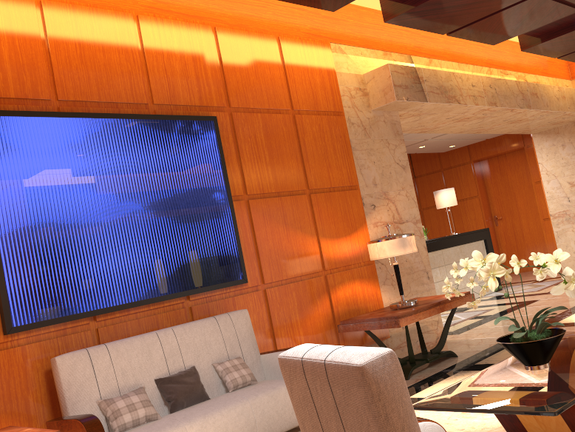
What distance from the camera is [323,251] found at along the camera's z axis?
634 centimetres

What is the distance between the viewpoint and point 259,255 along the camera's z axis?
18.9 ft

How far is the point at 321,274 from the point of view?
6.29 meters

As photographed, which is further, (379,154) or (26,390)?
(379,154)

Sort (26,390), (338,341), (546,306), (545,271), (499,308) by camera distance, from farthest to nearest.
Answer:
(499,308) > (546,306) > (338,341) > (26,390) > (545,271)

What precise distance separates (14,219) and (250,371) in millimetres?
1950

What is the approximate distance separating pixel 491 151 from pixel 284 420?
36.5ft

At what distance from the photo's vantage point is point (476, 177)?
14729 mm

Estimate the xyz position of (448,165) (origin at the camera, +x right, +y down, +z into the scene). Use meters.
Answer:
(3.77, -1.19, 15.20)

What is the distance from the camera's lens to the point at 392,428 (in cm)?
164

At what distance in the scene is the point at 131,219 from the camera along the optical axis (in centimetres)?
492

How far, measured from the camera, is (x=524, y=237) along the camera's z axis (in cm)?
1439

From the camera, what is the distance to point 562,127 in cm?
1192

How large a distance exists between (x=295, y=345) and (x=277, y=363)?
2.77 ft

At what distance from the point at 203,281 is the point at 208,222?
490mm

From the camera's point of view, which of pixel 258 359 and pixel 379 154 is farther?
pixel 379 154

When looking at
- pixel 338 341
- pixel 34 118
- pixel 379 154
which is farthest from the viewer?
pixel 379 154

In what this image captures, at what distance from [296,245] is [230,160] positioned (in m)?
1.03

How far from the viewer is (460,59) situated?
8989mm

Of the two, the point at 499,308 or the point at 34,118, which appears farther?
the point at 499,308

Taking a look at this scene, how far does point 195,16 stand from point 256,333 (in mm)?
2821

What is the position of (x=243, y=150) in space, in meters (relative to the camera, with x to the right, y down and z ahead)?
(-0.39, -0.59, 5.87)

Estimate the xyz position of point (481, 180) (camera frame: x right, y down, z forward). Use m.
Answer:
(4.45, -0.81, 14.86)
